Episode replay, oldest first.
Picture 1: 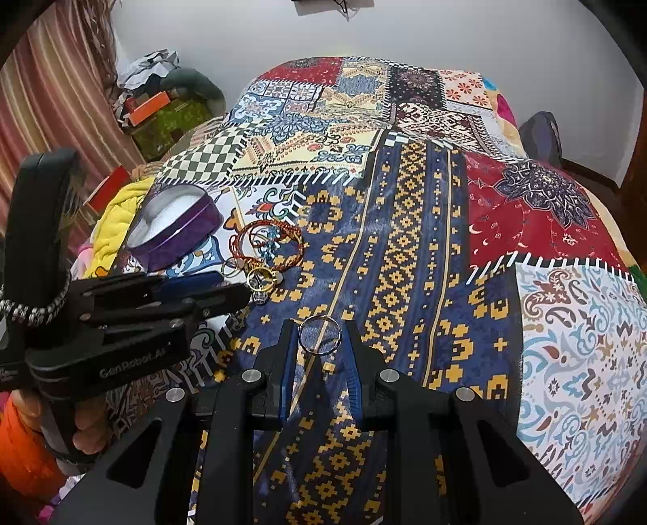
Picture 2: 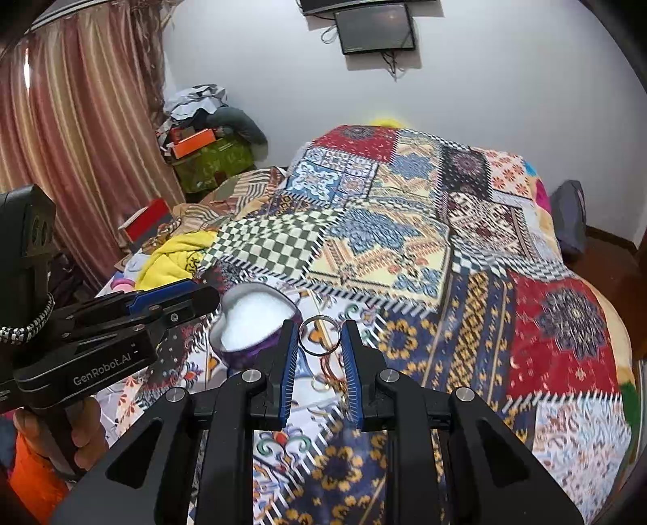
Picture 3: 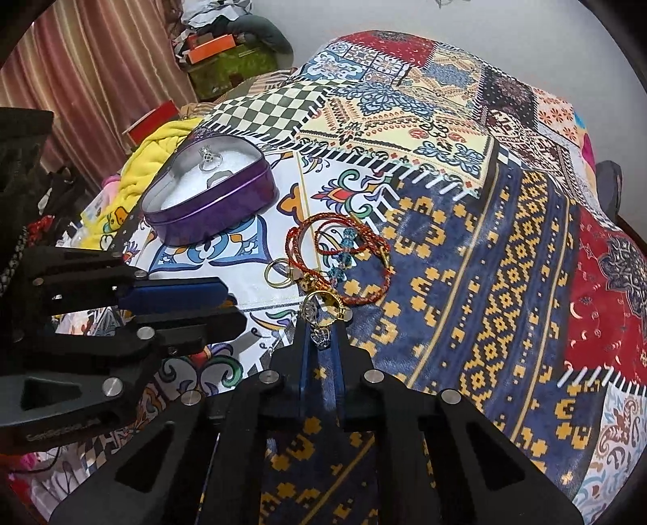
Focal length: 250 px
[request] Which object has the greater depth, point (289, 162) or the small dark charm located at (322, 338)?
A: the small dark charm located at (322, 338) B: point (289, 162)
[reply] B: point (289, 162)
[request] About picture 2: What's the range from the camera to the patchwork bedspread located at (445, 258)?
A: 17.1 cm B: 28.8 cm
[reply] B: 28.8 cm
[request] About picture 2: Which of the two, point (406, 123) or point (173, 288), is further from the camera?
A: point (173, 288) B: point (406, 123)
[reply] B: point (406, 123)
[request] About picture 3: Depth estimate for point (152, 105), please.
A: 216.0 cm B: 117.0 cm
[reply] B: 117.0 cm
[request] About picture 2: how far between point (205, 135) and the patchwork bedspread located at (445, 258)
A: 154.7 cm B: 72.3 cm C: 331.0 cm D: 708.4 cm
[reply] A: 154.7 cm
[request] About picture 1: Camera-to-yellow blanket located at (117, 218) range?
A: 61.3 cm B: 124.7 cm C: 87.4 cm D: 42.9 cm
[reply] D: 42.9 cm
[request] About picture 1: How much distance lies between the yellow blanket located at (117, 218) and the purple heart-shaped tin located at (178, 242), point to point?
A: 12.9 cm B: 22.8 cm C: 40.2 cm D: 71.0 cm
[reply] C: 40.2 cm
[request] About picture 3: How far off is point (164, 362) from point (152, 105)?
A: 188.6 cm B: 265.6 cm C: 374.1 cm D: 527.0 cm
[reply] A: 188.6 cm
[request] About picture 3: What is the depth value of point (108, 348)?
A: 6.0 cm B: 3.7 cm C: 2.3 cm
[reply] A: 6.0 cm
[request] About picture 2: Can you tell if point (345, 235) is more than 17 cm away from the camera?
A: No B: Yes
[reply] B: Yes
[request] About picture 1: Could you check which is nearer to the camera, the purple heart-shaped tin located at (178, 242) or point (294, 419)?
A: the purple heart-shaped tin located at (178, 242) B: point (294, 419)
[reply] B: point (294, 419)
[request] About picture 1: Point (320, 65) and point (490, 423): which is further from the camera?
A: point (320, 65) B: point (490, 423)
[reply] A: point (320, 65)
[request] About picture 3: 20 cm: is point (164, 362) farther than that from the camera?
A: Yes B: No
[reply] B: No
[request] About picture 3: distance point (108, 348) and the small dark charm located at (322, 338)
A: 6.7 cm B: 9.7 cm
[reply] B: 9.7 cm
